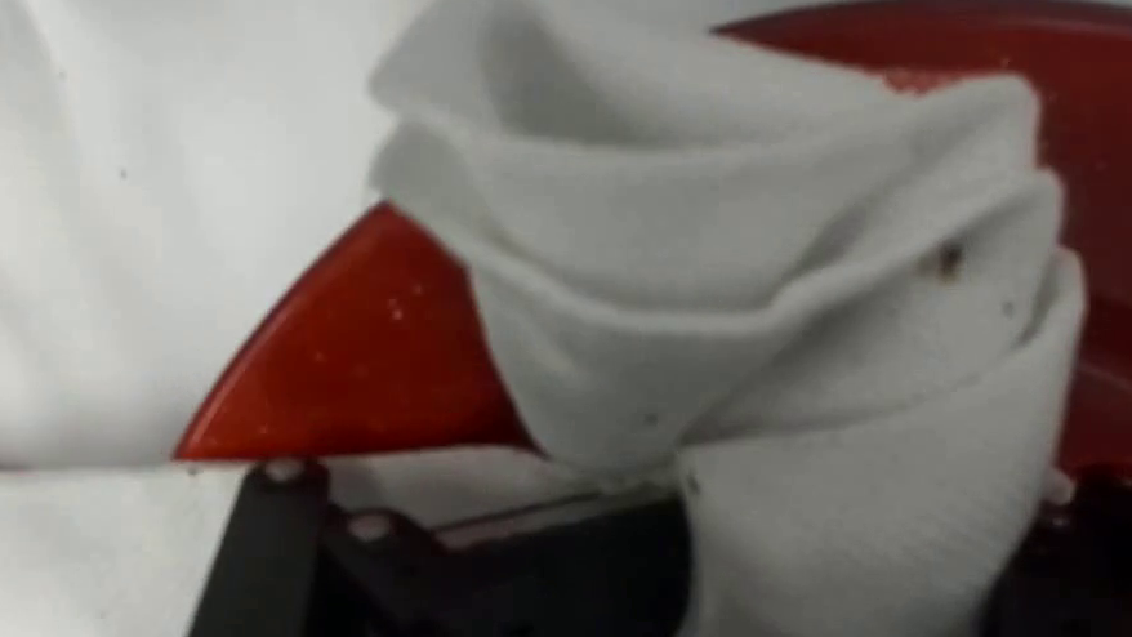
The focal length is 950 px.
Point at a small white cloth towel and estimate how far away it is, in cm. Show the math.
Pixel: (747, 228)
Endpoints: (476, 297), (1060, 418)
Span in the image = √((1060 - 476)² + (418 - 297)²) = 596 px
Physical span ≈ 7.5 cm
Distance = focal length × physical span / span in the image = 950 × 7.5 / 596 = 12.0 cm
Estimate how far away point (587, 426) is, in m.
0.14
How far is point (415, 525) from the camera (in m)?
0.12
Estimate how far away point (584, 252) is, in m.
0.12
